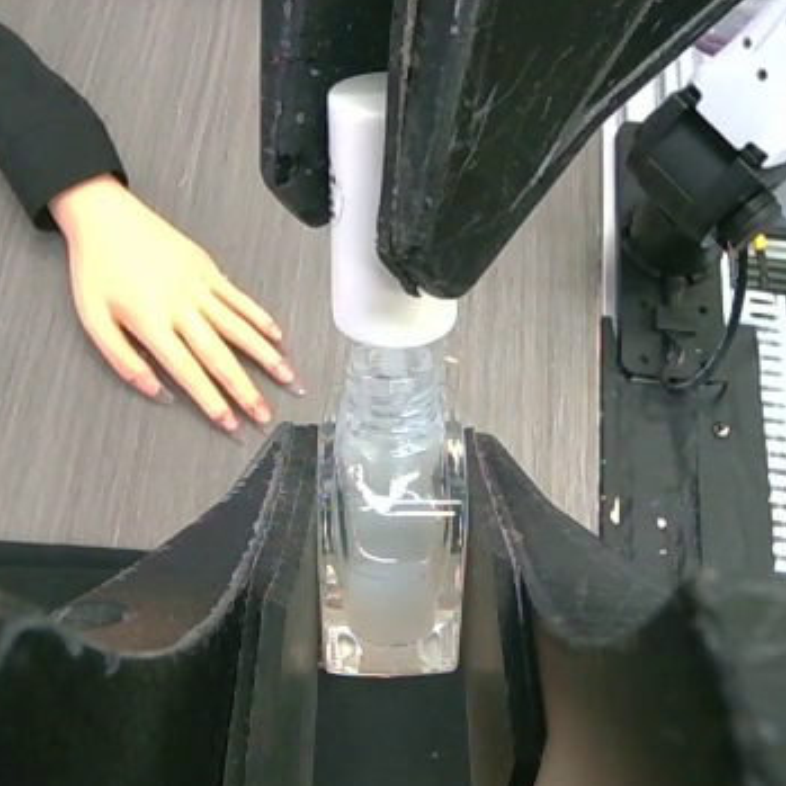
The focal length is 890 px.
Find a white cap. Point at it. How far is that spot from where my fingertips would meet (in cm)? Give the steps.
Where the fingertips would meet: pixel (389, 444), depth ≈ 14.9 cm
White cap: pixel (374, 309), depth ≈ 10.9 cm
Forward = object depth − fingertip depth = 10.9 − 14.9 = -4.0 cm
Right of the fingertips ≈ -0.1 cm
Down from the fingertips ≈ -2.1 cm
Distance = √(forward² + right² + down²) = √((-4.0)² + (-0.1)² + (-2.1)²) = 4.5 cm
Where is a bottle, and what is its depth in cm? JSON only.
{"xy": [390, 467], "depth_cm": 11.8}
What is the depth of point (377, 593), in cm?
12.2
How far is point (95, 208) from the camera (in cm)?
55.1
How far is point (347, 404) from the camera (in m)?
0.120
